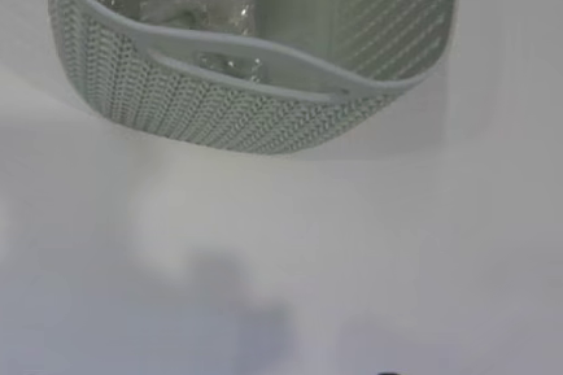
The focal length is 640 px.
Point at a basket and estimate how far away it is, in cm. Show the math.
Position in the image: (238, 104)
Opposite edges: (62, 64), (433, 64)
Size in the image = 433 - 62 = 371 px
Actual size ~ 14.0 cm
Depth = focal length * actual size / size in the image = 640 * 14.0 / 371 = 24.2 cm
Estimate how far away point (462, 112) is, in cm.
34.1
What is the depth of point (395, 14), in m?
0.27
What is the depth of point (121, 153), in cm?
28.4
